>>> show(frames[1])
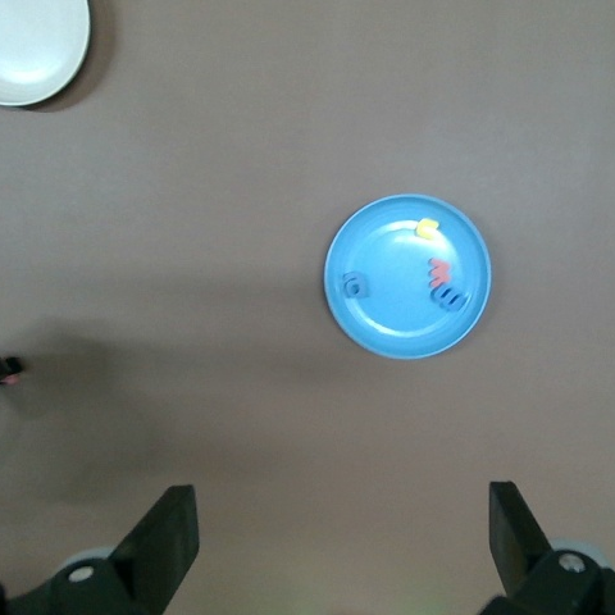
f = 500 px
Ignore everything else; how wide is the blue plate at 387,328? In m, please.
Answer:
0.201m.
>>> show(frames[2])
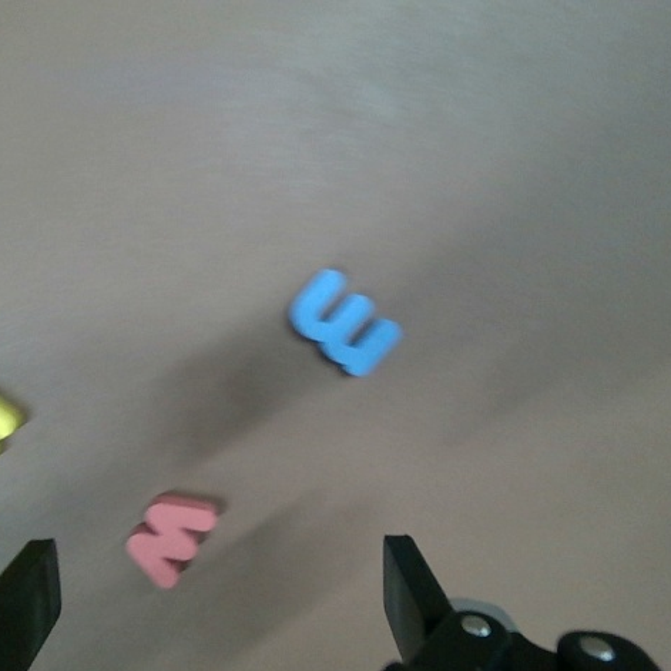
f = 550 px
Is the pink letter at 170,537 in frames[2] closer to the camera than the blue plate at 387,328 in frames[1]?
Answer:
Yes.
